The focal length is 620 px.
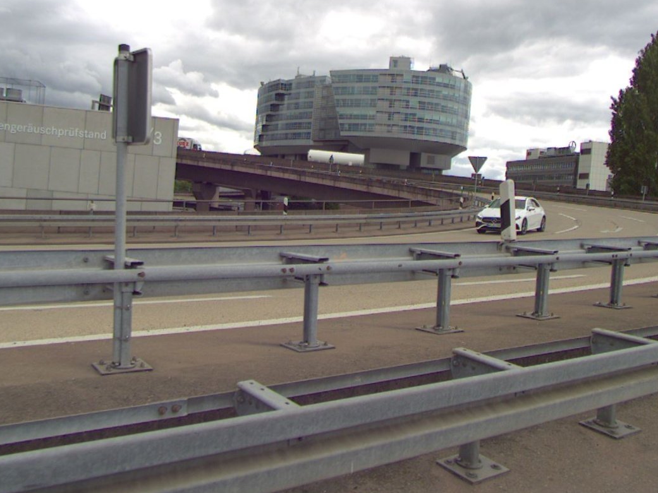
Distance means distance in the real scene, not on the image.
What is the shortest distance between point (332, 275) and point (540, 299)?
7.36ft

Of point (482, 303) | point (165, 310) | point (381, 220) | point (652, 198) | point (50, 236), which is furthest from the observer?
point (652, 198)

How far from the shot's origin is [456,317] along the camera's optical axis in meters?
5.69

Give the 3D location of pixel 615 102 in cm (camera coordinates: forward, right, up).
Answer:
(5857, 2559, 1259)

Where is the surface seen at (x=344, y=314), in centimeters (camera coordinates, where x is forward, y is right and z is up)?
(559, 12, -58)

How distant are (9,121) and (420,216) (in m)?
47.9

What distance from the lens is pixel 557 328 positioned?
5.35m

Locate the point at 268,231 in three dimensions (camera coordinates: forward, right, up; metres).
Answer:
(20.71, -2.05, 0.50)

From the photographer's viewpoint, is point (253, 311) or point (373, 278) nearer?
point (373, 278)

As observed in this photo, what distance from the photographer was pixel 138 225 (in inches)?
758

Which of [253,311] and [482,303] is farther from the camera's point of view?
[482,303]

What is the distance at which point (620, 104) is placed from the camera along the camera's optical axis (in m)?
56.1

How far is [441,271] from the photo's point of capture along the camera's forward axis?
515 centimetres

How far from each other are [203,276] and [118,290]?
52 centimetres

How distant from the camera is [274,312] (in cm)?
604

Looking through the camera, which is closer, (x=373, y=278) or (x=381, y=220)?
(x=373, y=278)

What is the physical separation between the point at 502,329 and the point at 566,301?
6.11 ft

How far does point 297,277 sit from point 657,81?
199 feet

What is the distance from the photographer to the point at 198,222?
2050 cm

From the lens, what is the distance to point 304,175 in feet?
249

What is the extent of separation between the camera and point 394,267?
15.7ft

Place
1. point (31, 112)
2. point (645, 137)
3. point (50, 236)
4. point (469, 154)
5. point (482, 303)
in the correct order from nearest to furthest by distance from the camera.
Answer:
1. point (482, 303)
2. point (50, 236)
3. point (469, 154)
4. point (645, 137)
5. point (31, 112)

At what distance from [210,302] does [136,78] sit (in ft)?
11.5
